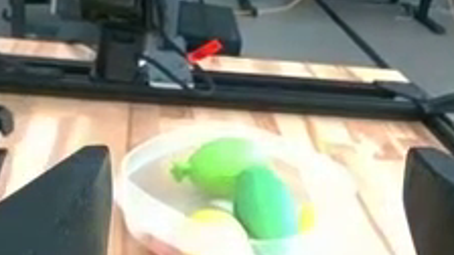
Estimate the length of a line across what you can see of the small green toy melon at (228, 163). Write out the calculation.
Physical span: about 6.1 cm
Endpoints: (196, 185), (256, 145)
Apparent span = sqrt((256 - 196)^2 + (185 - 145)^2) = 72 px
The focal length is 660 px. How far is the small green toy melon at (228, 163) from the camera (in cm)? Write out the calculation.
Depth = focal length * physical span / apparent span = 660 * 6.1 / 72 = 55.9 cm
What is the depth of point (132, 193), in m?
0.48
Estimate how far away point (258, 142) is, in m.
0.57
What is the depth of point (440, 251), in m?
0.09
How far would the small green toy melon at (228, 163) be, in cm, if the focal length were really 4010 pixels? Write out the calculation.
Depth = focal length * physical span / apparent span = 4010 * 6.1 / 72 = 339.7 cm
